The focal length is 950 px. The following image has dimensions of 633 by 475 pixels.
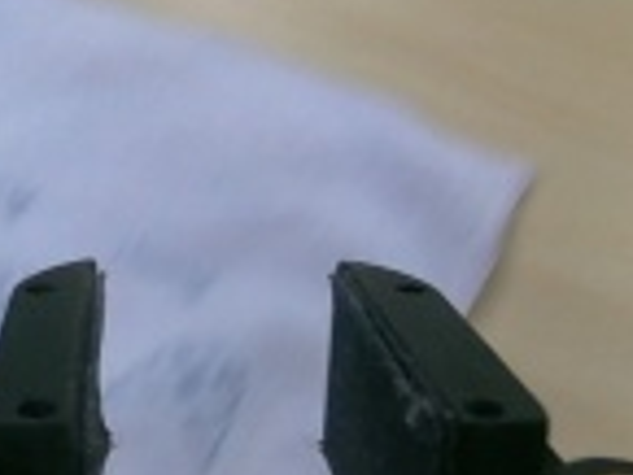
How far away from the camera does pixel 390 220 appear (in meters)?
0.250

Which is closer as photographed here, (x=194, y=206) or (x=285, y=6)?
(x=194, y=206)

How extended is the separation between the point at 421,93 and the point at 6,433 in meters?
0.225

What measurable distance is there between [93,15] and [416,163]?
0.369 ft

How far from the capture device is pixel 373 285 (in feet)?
0.324

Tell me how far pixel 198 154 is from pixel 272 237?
0.035 meters

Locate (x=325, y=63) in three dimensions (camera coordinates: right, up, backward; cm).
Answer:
(0.1, 5.1, -28.7)

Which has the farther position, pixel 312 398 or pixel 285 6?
pixel 285 6

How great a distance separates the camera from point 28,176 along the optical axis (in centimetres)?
24.8

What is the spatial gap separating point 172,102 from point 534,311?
4.46 inches

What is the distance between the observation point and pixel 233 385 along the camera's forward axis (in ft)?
0.700

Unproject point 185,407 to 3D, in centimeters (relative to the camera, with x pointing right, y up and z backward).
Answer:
(-2.9, -3.8, -20.9)

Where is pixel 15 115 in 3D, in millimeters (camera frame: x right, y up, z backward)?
(-86, 35, -263)

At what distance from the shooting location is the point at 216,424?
207 millimetres

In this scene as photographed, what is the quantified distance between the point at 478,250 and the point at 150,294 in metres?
0.081

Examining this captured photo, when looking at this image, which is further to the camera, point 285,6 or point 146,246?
point 285,6

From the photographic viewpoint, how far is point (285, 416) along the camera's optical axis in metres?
0.210

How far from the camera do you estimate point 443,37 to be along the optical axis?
0.980ft

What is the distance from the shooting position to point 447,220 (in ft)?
0.823

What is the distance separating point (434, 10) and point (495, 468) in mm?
247

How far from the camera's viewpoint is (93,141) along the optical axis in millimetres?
259
